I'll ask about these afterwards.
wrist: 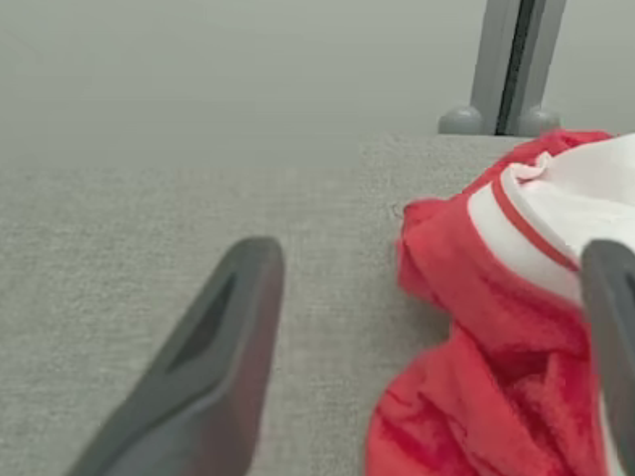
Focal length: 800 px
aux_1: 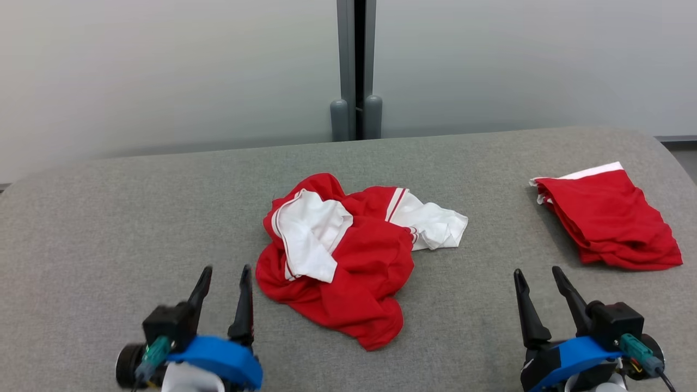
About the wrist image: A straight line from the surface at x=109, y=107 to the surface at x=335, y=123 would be 7.4 inches long.
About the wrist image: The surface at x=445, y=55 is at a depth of 26.3 inches.
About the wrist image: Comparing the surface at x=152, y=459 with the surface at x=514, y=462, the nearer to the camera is the surface at x=152, y=459.
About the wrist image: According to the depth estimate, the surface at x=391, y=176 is 14.3 inches from the camera.
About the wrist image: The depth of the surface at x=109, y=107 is 27.3 inches.
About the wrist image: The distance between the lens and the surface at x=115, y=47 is 26.1 inches.
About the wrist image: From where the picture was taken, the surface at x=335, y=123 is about 27.7 inches away.
